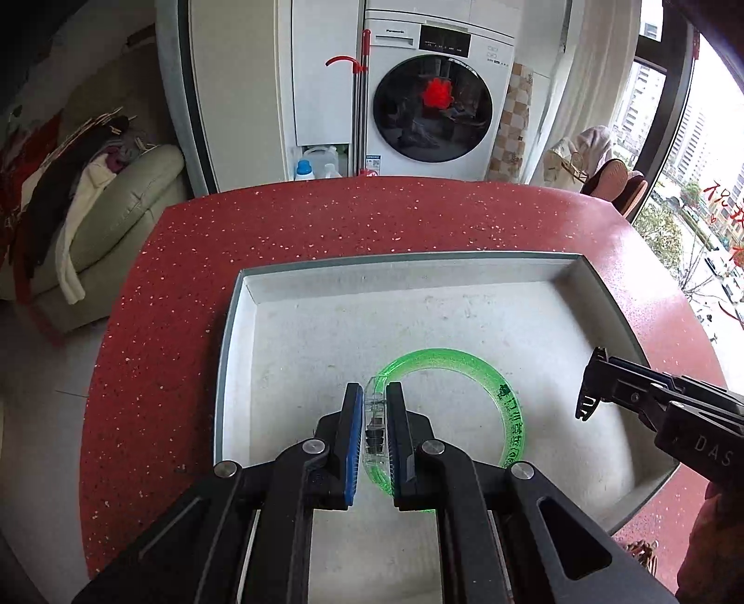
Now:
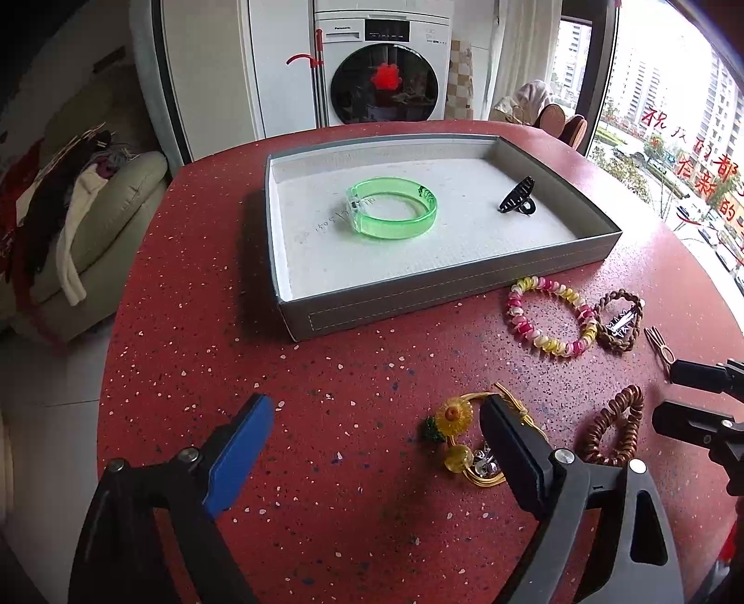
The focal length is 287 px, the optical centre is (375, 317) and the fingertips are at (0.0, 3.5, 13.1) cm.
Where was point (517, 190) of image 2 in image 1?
[593, 376]
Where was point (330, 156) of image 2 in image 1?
[341, 277]
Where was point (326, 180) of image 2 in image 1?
[330, 317]
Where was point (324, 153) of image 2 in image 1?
[331, 272]
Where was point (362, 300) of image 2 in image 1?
out of view
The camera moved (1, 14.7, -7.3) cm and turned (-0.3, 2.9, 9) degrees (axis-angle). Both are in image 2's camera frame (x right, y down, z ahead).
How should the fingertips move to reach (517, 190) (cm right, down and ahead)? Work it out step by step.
Same point in image 1: (593, 376)
Lens distortion: too large to triangulate
Estimated depth ≈ 22.6 cm
Right of the camera ≈ 13.3 cm
Down from the camera ≈ -11.9 cm
From the fingertips = (right, down, depth) − fingertips = (13.3, -11.9, 22.6) − (0.0, 3.5, 13.1) = (13.3, -15.4, 9.5) cm
Is that point where the fingertips would close? no
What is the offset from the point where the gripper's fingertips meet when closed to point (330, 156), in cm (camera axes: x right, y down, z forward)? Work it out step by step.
Same point in image 1: (341, 277)
Lens distortion: too large to triangulate
Estimated depth ≈ 26.9 cm
Right of the camera ≈ -4.7 cm
Down from the camera ≈ -17.1 cm
From the fingertips = (right, down, depth) − fingertips = (-4.7, -17.1, 26.9) − (0.0, 3.5, 13.1) = (-4.7, -20.6, 13.8) cm
Is that point where the fingertips would close? no
